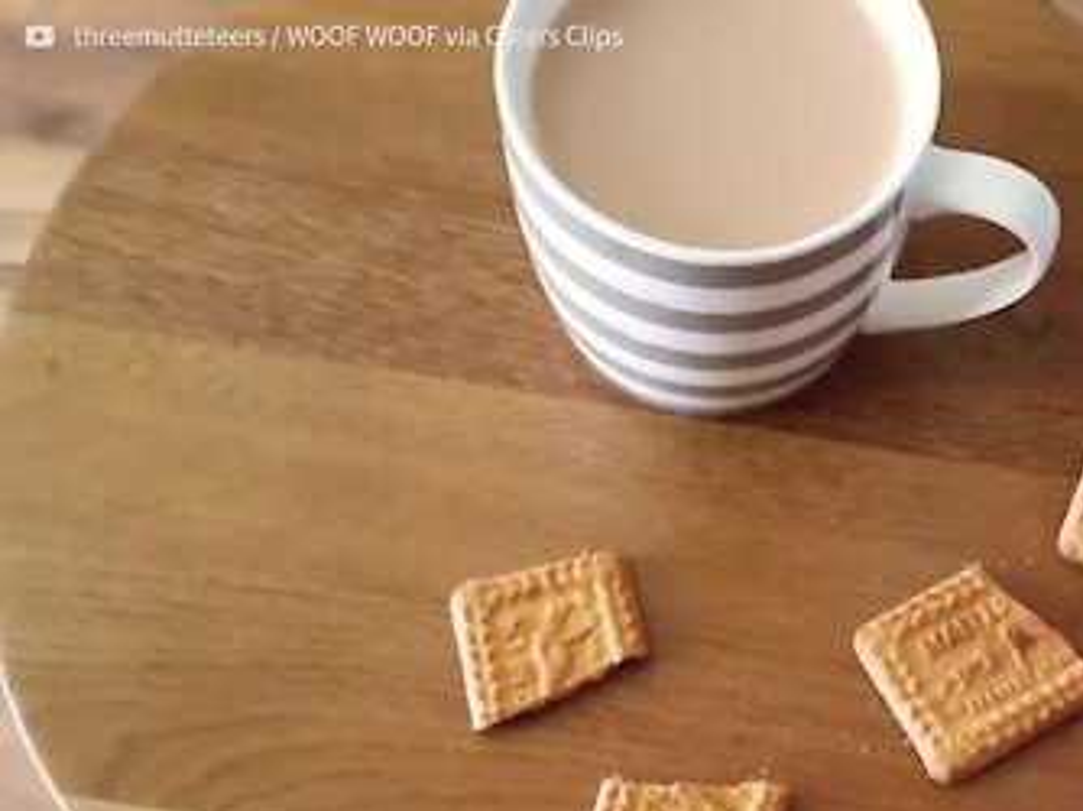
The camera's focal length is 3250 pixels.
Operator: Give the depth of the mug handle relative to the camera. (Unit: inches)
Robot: approx. 29.0 inches
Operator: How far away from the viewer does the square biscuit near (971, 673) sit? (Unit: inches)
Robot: approx. 29.2 inches
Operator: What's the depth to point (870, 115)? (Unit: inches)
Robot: approx. 29.3 inches
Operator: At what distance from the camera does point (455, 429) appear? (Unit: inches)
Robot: approx. 30.2 inches
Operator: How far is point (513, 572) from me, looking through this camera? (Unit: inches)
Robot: approx. 29.5 inches
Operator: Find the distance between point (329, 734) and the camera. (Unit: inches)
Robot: approx. 28.7 inches
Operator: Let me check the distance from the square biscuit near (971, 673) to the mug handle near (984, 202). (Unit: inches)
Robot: approx. 4.2 inches
